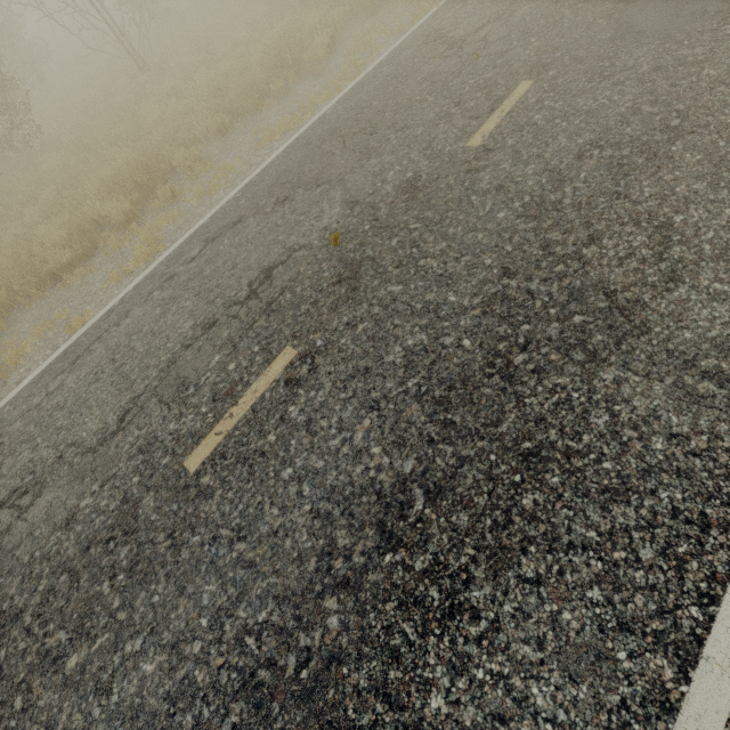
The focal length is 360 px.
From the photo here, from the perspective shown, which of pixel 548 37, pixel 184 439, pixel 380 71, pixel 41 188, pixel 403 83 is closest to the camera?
pixel 184 439

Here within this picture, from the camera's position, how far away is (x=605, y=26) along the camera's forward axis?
518cm

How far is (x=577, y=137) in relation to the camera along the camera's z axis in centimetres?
416

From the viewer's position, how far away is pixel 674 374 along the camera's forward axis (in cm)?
262

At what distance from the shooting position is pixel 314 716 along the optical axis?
2211 mm

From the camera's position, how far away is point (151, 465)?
3549 mm

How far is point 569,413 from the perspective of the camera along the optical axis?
268 cm

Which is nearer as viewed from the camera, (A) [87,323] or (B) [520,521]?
(B) [520,521]

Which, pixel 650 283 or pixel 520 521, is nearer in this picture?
pixel 520 521

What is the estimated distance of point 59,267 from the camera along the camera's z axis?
677cm

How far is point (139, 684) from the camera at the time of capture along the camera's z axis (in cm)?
257

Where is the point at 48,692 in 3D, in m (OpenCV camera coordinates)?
(-2.36, 2.45, 2.72)

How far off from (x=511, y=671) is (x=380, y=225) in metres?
4.19

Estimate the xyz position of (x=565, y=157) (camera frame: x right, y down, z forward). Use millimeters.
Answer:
(2217, -2293, 4043)

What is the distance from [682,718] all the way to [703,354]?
2193mm

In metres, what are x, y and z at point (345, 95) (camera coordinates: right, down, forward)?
(-0.38, -5.15, 6.97)

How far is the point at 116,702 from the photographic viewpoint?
2.55 metres

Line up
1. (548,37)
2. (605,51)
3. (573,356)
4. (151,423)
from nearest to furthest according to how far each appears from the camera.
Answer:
(573,356) → (151,423) → (605,51) → (548,37)

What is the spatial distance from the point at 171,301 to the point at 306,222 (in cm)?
214

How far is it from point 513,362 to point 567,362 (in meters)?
0.39

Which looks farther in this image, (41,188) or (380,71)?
(41,188)

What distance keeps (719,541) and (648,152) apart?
3694 millimetres

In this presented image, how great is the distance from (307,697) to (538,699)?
53.4 inches
